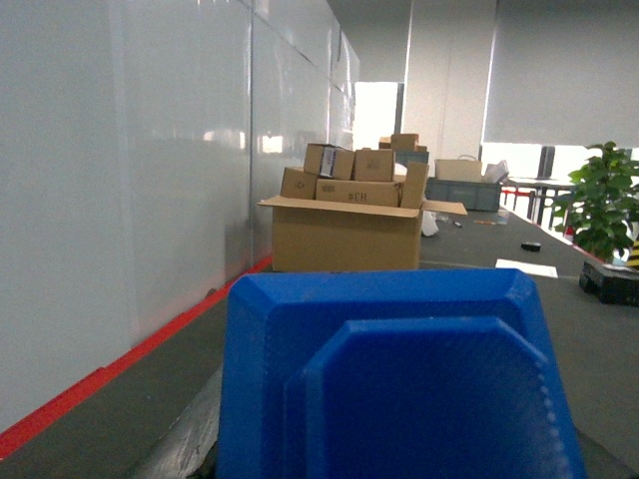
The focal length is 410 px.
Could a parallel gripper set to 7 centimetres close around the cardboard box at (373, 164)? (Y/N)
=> N
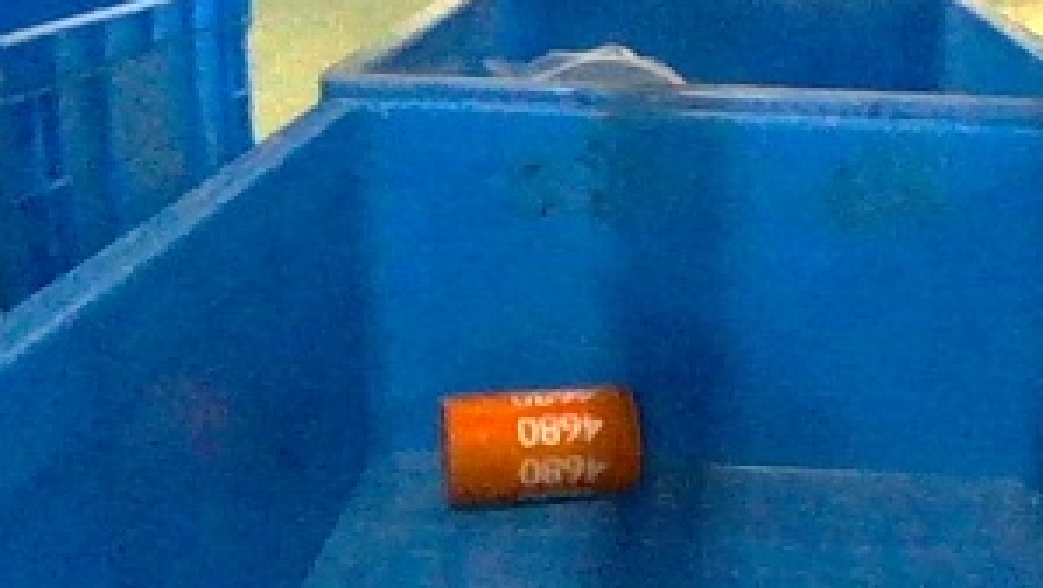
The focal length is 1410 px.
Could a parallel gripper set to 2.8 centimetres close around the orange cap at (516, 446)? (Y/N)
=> N
